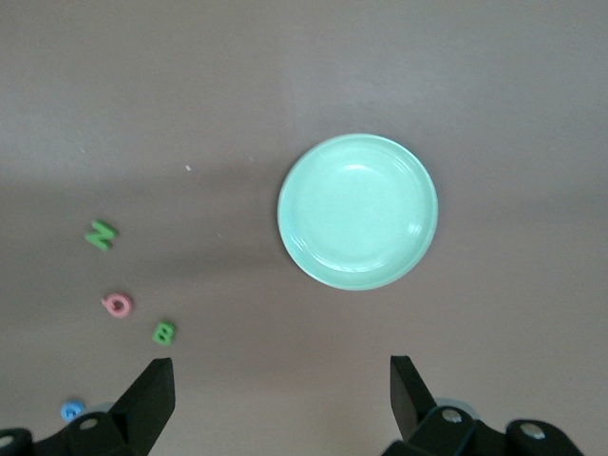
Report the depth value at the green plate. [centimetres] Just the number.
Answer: 47.9
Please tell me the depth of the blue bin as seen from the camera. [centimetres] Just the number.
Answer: no blue bin visible
